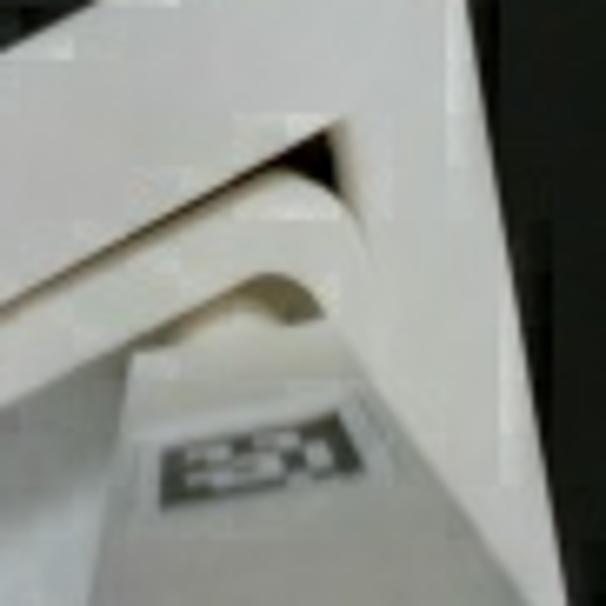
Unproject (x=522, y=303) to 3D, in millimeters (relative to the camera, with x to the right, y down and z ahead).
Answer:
(40, 0, 194)

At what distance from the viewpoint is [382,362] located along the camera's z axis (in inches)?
6.42

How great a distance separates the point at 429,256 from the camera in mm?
163

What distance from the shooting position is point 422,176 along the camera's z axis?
0.532 ft

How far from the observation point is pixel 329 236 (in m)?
0.16

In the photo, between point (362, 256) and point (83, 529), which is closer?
point (362, 256)

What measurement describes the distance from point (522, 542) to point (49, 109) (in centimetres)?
8.2

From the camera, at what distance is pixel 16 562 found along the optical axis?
0.605 feet

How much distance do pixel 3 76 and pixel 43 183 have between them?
1.1cm

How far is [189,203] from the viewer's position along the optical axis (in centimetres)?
16.0

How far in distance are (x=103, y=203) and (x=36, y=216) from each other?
0.01m

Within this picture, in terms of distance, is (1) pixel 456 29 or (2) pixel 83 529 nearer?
(1) pixel 456 29

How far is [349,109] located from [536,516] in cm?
4.6

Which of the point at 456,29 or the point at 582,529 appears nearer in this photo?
the point at 456,29

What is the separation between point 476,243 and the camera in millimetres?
163

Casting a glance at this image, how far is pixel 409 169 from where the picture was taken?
0.531 ft

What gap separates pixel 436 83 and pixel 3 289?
68 millimetres

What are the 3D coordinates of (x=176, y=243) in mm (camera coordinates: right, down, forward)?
(-19, -5, 159)

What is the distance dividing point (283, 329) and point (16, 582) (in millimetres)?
55

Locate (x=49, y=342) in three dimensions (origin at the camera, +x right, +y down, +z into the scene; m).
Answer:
(-0.038, 0.003, 0.157)

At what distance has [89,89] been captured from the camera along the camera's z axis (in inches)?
6.16
